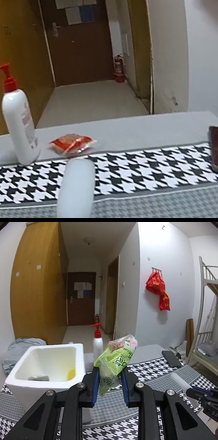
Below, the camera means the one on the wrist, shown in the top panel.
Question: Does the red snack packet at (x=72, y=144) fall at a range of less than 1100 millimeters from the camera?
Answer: Yes.

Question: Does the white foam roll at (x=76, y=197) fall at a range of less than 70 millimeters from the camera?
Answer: No.

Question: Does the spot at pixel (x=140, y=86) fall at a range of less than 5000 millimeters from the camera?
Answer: Yes.

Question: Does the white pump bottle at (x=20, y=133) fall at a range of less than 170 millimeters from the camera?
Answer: No.

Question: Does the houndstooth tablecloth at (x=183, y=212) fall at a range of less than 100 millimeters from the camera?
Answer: No.

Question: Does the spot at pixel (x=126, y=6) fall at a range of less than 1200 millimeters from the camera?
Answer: No.

